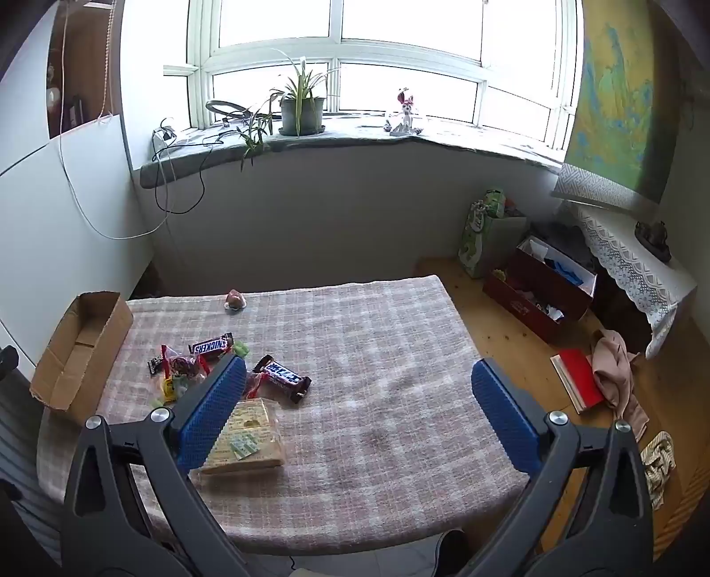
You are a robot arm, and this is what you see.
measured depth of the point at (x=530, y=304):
722 millimeters.
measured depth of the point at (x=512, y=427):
72 millimeters.
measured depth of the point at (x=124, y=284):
596 millimeters.
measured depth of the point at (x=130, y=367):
324 millimeters.
